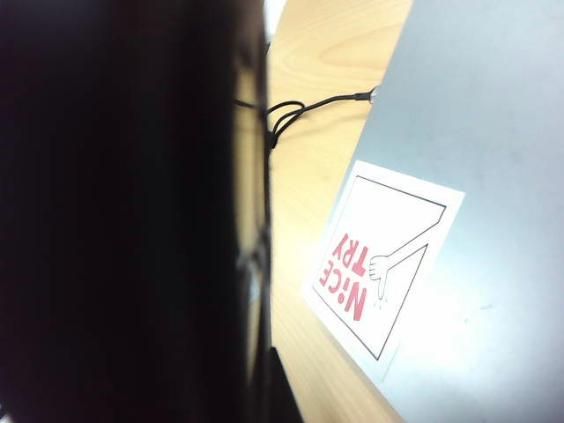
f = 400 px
The z-distance from the camera to the spot at pixel (307,100) is 40cm.
Along the camera's viewing axis, the spot at pixel (456,205) is 17cm out.
The depth of the spot at pixel (305,253) is 32cm.
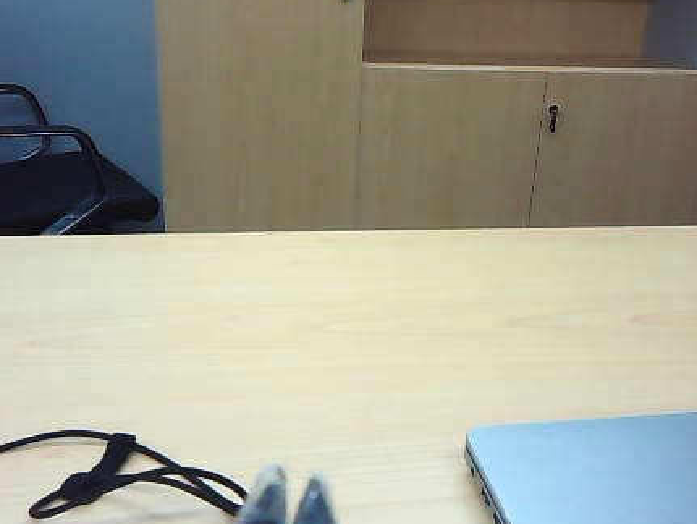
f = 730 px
The z-distance from the camera to the spot at pixel (495,62) is 211cm.
Along the camera's viewing axis, the spot at pixel (694,114) is 206cm out.
The depth of the spot at pixel (350,254) is 70cm.
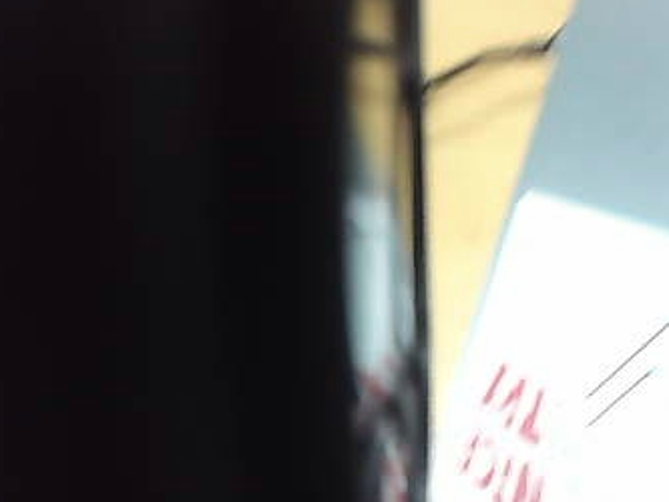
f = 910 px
The z-distance from the camera to the spot at pixel (581,1) is 25cm.
Along the camera's viewing axis, the spot at pixel (557,197) is 24cm out.
The depth of the spot at pixel (573,87) is 24cm.
